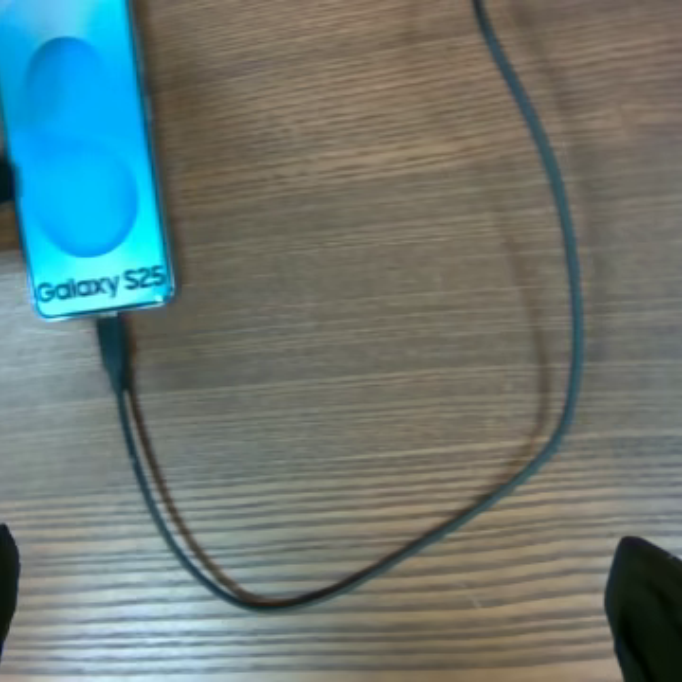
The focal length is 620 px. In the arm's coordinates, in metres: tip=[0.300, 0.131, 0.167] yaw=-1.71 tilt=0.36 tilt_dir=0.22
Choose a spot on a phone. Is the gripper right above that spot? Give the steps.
Phone: at (63, 44)
Where the gripper would land: (366, 380)
Offset right in the image ≈ -0.132 m
Offset up in the image ≈ 0.145 m
Image right, in the arm's axes = (cos(yaw), sin(yaw)) = (cos(-1.71), sin(-1.71)) = (-0.139, -0.990)
Image up, in the arm's axes = (-sin(yaw), cos(yaw)) = (0.990, -0.139)
Move = offset right * image right + offset up * image up = -0.132 * (-0.139, -0.990) + 0.145 * (0.990, -0.139) = (0.162, 0.111) m
New position = tip + move = (0.300, 0.131) + (0.162, 0.111) = (0.462, 0.242) m
Length of the move = sqrt(0.162^2 + 0.111^2) = 0.196 m
Lined up (within 0.02 m)? 0.196 >= 0.02, so no
